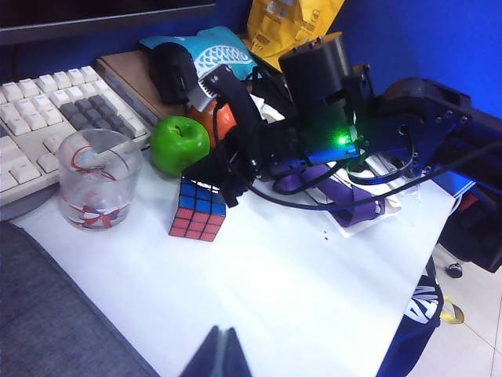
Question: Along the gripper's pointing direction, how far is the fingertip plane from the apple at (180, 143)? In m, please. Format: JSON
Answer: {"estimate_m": 0.364}

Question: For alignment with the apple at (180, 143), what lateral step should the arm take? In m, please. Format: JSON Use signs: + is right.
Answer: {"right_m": -0.093}

